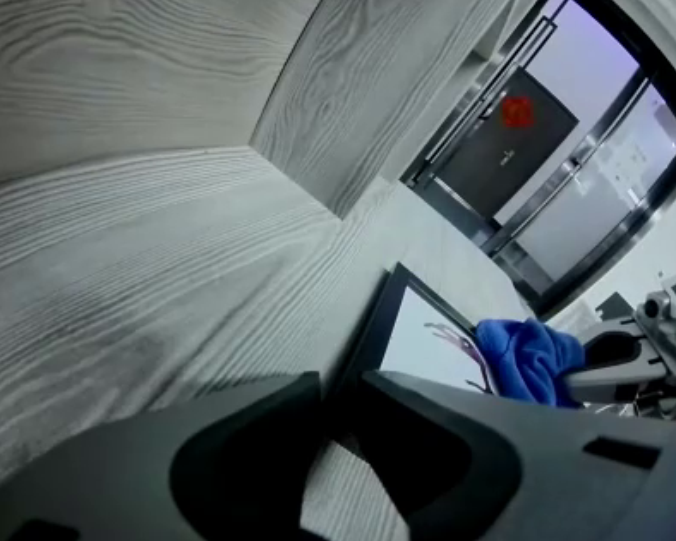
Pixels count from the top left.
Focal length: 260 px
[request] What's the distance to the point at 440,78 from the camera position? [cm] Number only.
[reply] 16.0
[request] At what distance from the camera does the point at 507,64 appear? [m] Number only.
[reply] 1.619
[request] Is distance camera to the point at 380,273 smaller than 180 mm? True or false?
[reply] False
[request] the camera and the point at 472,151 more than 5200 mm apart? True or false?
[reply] False
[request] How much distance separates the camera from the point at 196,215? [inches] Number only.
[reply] 5.9
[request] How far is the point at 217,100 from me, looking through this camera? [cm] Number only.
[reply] 17.5
